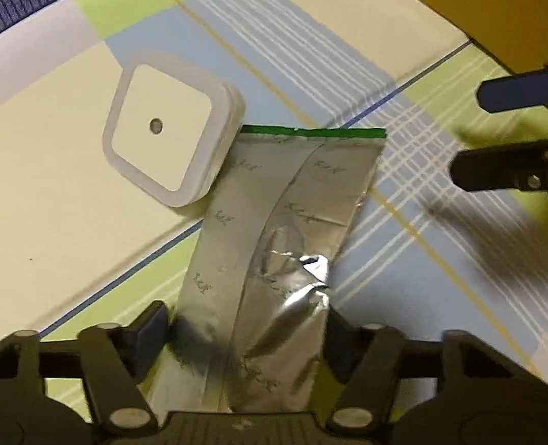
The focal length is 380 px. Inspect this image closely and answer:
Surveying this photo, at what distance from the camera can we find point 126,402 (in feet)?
0.208

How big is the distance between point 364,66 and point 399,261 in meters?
0.141

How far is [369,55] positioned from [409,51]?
0.123ft

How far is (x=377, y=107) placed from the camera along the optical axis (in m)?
0.233

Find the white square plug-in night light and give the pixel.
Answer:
(171,139)

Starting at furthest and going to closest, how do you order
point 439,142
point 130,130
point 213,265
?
point 439,142
point 130,130
point 213,265

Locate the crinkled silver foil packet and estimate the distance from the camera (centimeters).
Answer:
[278,251], 13.3 centimeters

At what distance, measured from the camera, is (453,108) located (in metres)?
0.239

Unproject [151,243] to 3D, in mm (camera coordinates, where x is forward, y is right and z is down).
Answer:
(189, -63, 11)

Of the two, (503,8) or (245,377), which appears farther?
(503,8)

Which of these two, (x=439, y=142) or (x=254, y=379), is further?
(x=439, y=142)

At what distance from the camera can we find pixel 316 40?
257 millimetres

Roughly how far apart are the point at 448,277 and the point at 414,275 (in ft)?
0.068

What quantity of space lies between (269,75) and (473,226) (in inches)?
6.28

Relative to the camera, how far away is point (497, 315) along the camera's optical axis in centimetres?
18.0

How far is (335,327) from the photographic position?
0.117m

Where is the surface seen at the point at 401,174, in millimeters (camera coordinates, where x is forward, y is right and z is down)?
(214, 75, -28)

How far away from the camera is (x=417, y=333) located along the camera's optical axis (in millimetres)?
176

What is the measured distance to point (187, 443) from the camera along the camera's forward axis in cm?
5.4
